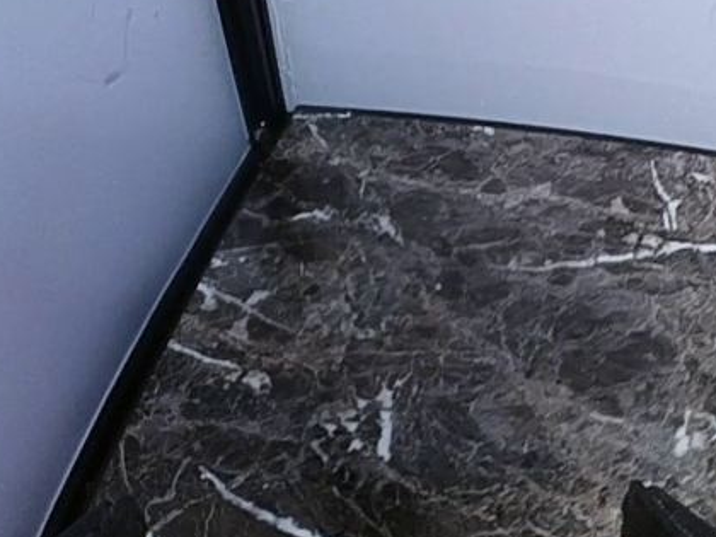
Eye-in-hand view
<question>In this image, is point (602,329) over 100 millimetres away from the camera? (Y/N)</question>
<answer>Y</answer>
<question>Depth difference? point (7,263) vs. point (660,524). Roughly is fine. Say it as you would aloud.</question>
<answer>One hundred seventy-seven millimetres</answer>
<question>How far from the camera would you say point (440,99) is? Roughly is fine. Say it as you would aloud.</question>
<answer>Four hundred fifty-seven millimetres</answer>
<question>Compute the depth of point (234,21) in camera coordinates. Roughly is fine. Say it as you would aloud.</question>
<answer>Four hundred twenty-five millimetres</answer>
<question>From the camera's point of view, which is nearer: point (321,403) or point (164,176)?</question>
<answer>Point (321,403)</answer>
<question>Let me check the distance from point (7,263) to point (602,329). Roughly is fine. Say it as you would aloud.</question>
<answer>Three hundred twelve millimetres</answer>
